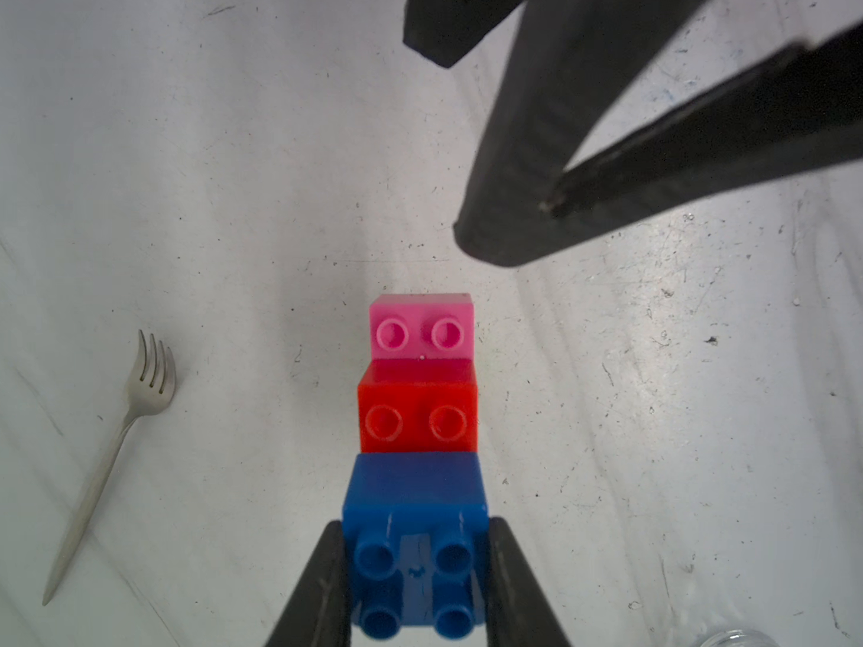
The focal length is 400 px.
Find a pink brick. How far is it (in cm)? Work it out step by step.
Position in the image: (421, 325)
Opposite edges: (370, 326), (473, 326)
Apparent size = 473 - 370 = 103 px
True size ~ 2.8 cm
Distance = focal length * true size / apparent size = 400 * 2.8 / 103 = 10.9 cm
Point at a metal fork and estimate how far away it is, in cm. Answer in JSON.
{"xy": [149, 389], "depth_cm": 22.2}
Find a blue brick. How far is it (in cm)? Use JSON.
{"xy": [417, 517], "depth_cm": 8.1}
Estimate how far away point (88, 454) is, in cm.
23.4
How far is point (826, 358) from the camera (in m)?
0.202
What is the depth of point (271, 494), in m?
0.234
